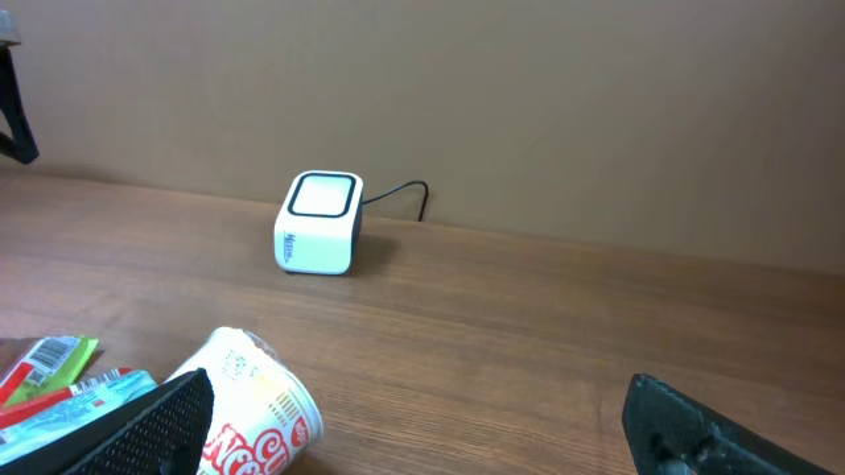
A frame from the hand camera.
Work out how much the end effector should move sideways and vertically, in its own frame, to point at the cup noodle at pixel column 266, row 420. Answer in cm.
Left 8.1 cm, down 11.1 cm.
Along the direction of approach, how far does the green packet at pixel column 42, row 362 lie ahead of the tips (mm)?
179 mm.
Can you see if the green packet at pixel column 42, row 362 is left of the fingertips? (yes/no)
Yes.
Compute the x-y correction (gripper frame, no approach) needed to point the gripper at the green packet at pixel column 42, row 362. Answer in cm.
Left 28.6 cm, down 15.0 cm.
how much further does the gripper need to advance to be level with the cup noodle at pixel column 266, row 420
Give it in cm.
9.2 cm.
